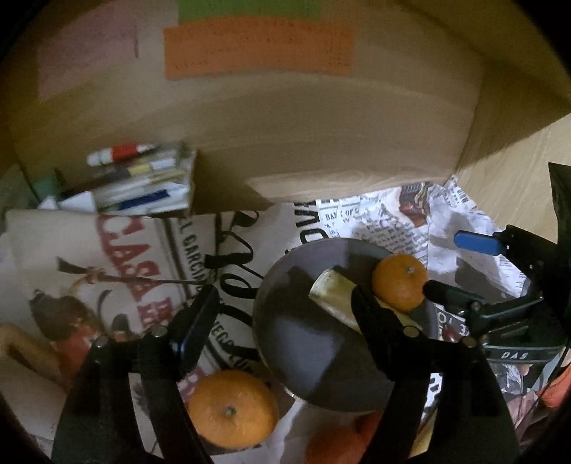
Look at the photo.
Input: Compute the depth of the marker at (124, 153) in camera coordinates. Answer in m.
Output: 0.175 m
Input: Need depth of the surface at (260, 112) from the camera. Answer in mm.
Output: 219 mm
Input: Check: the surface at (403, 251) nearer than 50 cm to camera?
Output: yes
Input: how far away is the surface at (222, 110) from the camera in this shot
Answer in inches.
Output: 8.0 in
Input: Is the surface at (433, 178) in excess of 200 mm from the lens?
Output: yes
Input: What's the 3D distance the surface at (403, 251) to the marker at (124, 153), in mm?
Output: 381 mm
